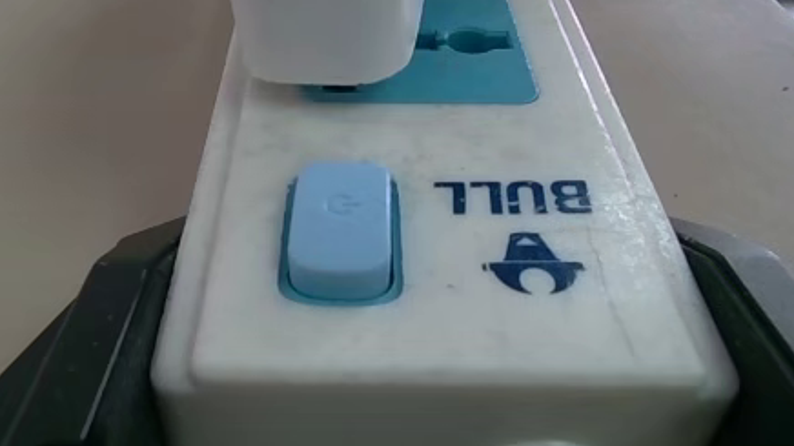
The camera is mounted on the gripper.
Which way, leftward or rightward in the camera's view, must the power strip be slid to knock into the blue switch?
leftward

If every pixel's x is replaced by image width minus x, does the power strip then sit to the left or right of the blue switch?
left

